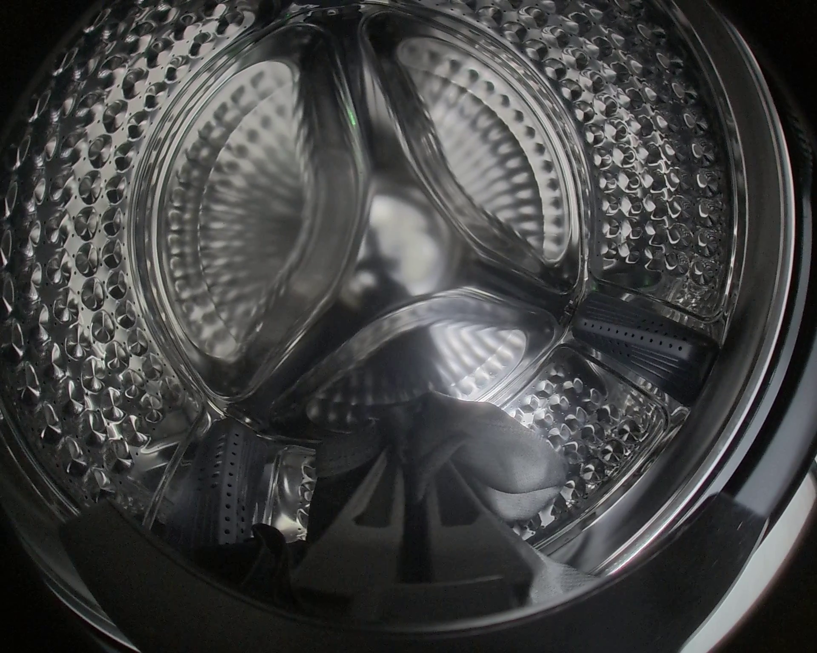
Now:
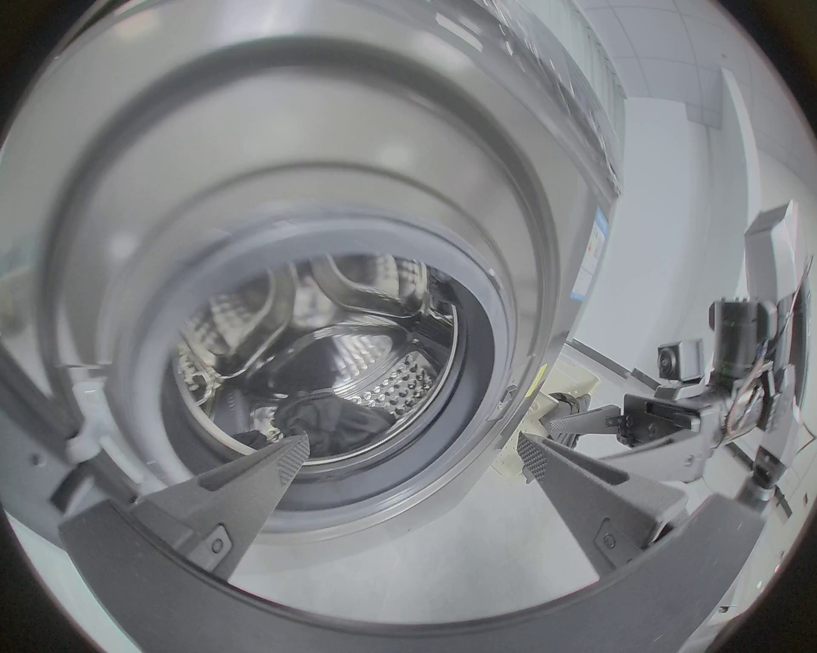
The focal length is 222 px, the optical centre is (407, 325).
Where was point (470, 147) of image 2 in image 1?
out of view
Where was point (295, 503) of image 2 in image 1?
out of view
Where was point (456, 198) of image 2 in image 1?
out of view
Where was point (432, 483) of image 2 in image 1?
out of view
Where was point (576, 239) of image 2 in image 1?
out of view
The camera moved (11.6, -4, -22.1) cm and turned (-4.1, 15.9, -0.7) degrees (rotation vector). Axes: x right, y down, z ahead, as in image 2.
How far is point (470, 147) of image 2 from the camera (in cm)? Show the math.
Match in image 1: out of view, so can't triangulate
Depth ≈ 10.6 cm
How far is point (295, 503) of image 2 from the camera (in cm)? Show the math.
Match in image 1: out of view, so can't triangulate
Depth ≈ 19.4 cm
